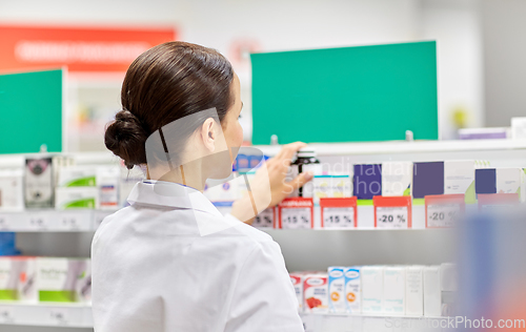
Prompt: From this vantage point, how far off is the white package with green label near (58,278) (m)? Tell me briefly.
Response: It's about 1.87 m away.

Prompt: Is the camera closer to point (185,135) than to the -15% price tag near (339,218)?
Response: Yes.

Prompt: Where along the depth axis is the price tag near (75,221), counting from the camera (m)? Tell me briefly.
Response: 1.80 m.

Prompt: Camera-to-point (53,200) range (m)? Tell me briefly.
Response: Estimated at 1.85 m.

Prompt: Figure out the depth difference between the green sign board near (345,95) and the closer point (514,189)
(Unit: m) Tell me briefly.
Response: It's 0.29 m deeper.

